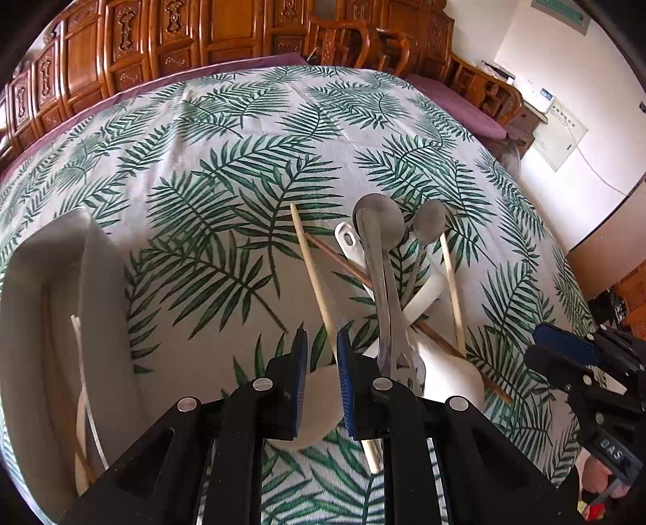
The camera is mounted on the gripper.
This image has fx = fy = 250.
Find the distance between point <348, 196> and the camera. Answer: about 8.2 in
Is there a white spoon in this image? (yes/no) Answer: yes
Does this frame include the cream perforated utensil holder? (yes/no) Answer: no
